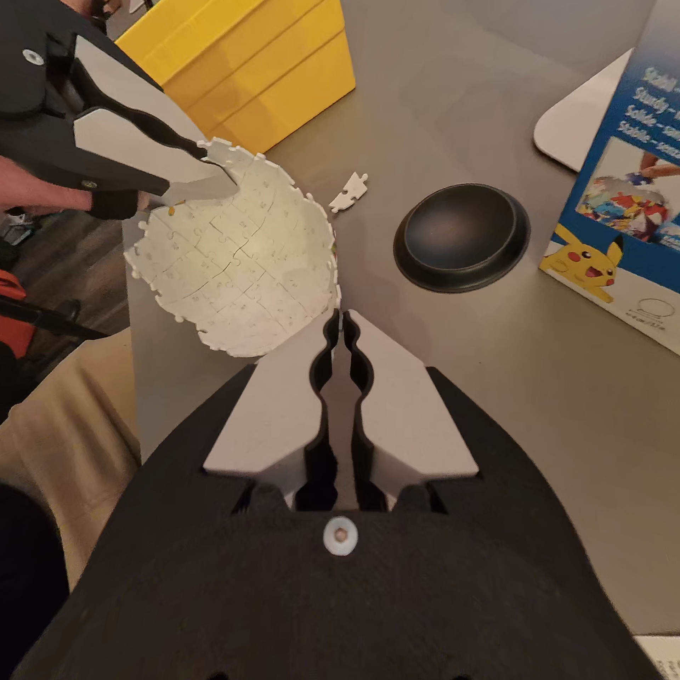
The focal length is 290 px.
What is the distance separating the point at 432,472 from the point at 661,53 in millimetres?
127

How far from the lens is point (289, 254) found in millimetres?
220

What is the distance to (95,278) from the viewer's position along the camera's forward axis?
5.864 feet

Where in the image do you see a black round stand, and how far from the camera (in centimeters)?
(460, 235), 19.6 centimeters

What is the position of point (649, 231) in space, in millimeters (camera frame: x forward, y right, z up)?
(113, 122, 43)

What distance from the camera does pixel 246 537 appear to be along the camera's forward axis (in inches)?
1.94

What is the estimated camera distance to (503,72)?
9.67 inches

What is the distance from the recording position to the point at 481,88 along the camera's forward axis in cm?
24.9

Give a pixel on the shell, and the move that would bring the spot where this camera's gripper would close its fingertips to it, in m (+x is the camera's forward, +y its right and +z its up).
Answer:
[235,257], offset (0.079, -0.085, 0.052)

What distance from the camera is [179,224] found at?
0.210 metres

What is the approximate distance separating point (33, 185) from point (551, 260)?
0.914 ft

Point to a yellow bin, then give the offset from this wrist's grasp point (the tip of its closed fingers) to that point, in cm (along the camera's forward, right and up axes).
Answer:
[250, 73], offset (11.5, -8.4, 23.5)

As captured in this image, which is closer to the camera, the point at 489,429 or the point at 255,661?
the point at 255,661

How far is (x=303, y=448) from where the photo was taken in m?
0.069

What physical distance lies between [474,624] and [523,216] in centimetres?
22.1

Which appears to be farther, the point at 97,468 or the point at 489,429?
the point at 97,468

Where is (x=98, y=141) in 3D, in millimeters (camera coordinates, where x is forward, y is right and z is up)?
(141, -119, 98)

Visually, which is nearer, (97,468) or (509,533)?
(509,533)

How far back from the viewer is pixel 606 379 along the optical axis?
0.151m

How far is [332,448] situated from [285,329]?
0.090m

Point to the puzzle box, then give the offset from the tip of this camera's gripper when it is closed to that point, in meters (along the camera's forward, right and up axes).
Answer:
(625, 184), offset (-0.045, 0.107, 0.044)
